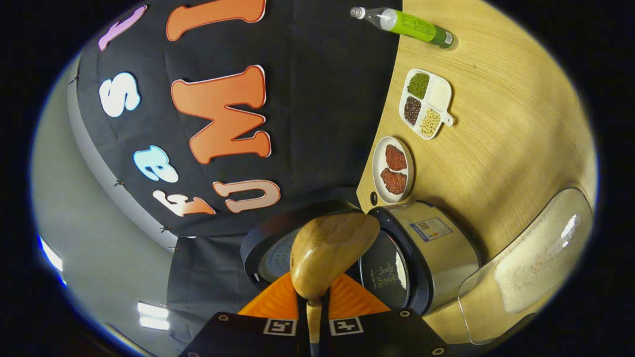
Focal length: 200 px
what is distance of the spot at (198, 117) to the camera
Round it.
Roughly 0.49m.

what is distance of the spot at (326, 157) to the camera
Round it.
Roughly 0.73m.

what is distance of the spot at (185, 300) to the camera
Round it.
Roughly 0.88m.

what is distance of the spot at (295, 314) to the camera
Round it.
Roughly 0.07m.

